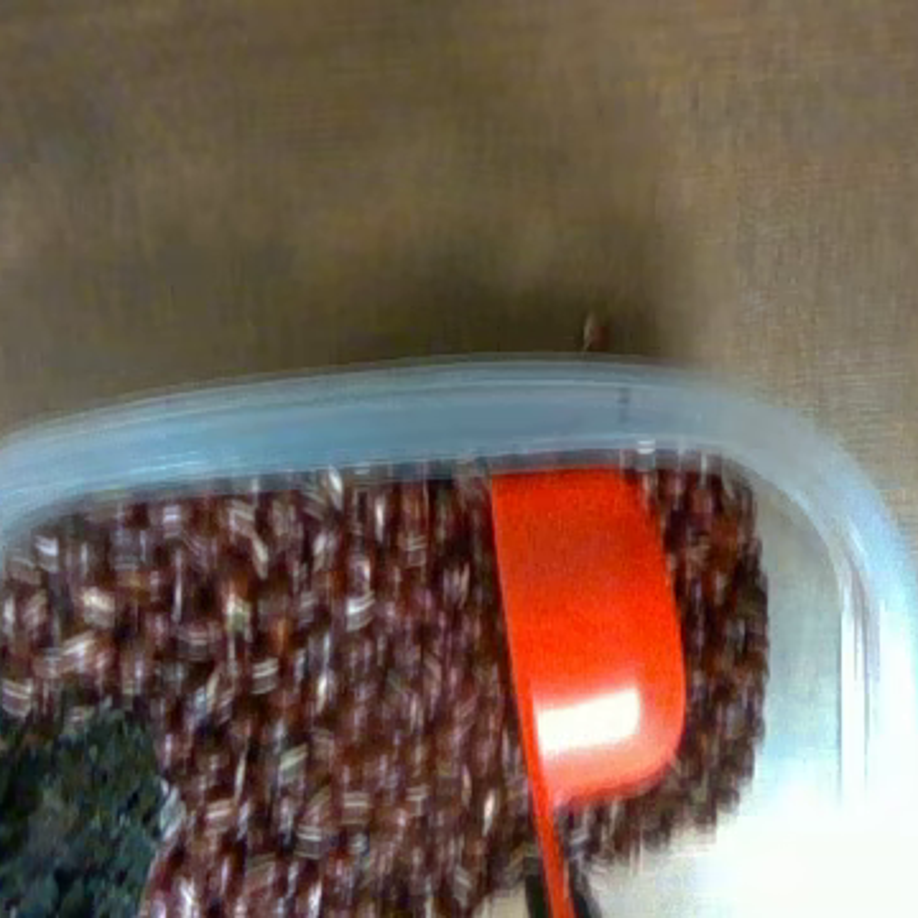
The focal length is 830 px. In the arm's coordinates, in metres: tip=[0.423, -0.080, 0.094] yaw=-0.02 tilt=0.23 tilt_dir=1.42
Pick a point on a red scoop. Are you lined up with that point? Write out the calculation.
Red scoop: at (587, 626)
Spot straight below the gripper: (559, 634)
Offset right in the picture ≈ 0.005 m
Offset up in the picture ≈ 0.001 m
Picture right, in the arm's axes = (cos(yaw), sin(yaw)) = (cos(-0.02), sin(-0.02)) = (1.000, -0.020)
Picture up, in the arm's axes = (-sin(yaw), cos(yaw)) = (0.020, 1.000)
Move = offset right × picture right + offset up × picture up = 0.005 × (1.000, -0.020) + 0.001 × (0.020, 1.000) = (0.005, 0.001) m
Target = tip + move = (0.423, -0.080) + (0.005, 0.001) = (0.428, -0.079) m
Length of the move = √(0.005² + 0.001²) = 0.005 m
Lined up (within 0.02 m)? 0.005 < 0.02, so yes
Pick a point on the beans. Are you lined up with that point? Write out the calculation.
Beans: at (269, 666)
Spot straight below the gripper: (559, 634)
Offset right in the picture ≈ -0.050 m
Offset up in the picture ≈ -0.011 m
Picture right, in the arm's axes = (cos(yaw), sin(yaw)) = (cos(-0.02), sin(-0.02)) = (1.000, -0.020)
Picture up, in the arm's axes = (-sin(yaw), cos(yaw)) = (0.020, 1.000)
Move = offset right × picture right + offset up × picture up = -0.050 × (1.000, -0.020) + (-0.011) × (0.020, 1.000) = (-0.050, -0.010) m
Target = tip + move = (0.423, -0.080) + (-0.050, -0.010) = (0.373, -0.090) m
Length of the move = √((-0.050)² + (-0.010)²) = 0.051 m
Lined up (within 0.02 m)? 0.051 ≥ 0.02, so no
